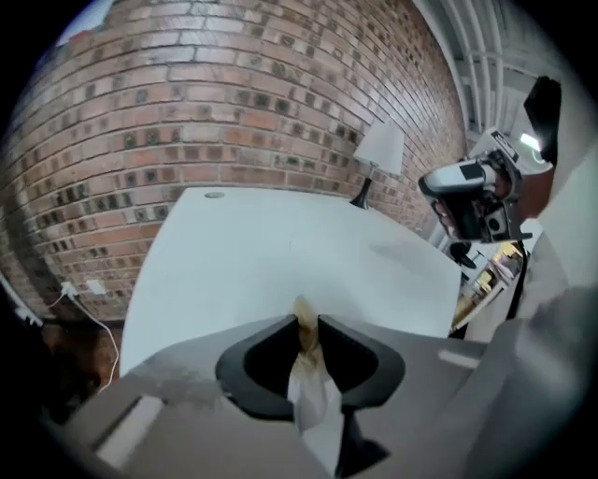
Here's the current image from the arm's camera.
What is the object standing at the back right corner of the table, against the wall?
It is a table lamp with a dark base.
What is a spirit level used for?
It is used to check whether a surface is perfectly horizontal or vertical.
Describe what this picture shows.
A wide-angle view from a gripper camera shows the gripper in front of a white table with a lamp on it, beside a brick wall, with another device off to the right.
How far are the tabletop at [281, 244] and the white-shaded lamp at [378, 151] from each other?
It comes to 20.5 in.
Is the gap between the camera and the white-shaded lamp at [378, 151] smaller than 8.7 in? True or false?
false
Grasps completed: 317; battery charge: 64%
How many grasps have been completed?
317 grasps
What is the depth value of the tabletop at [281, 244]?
Approximately 9.0 in.
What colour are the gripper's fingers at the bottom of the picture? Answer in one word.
Black
